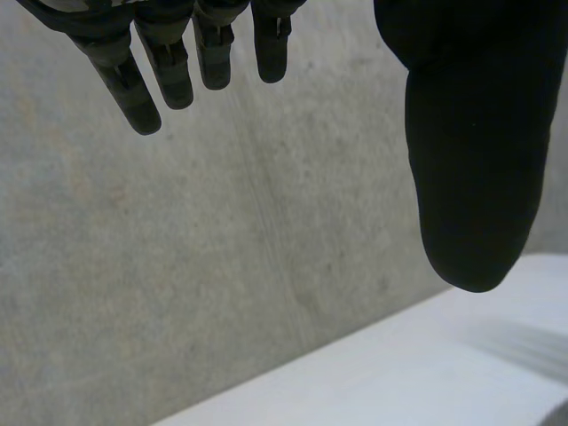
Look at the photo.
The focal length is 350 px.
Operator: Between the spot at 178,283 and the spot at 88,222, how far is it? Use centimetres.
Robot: 18.9
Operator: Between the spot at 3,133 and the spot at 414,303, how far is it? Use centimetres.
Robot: 86.0
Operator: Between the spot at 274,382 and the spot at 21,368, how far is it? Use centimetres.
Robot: 42.0
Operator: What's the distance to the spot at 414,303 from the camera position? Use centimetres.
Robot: 79.8
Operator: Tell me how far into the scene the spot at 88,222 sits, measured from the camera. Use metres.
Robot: 0.598
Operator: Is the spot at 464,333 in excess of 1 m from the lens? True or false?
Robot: False
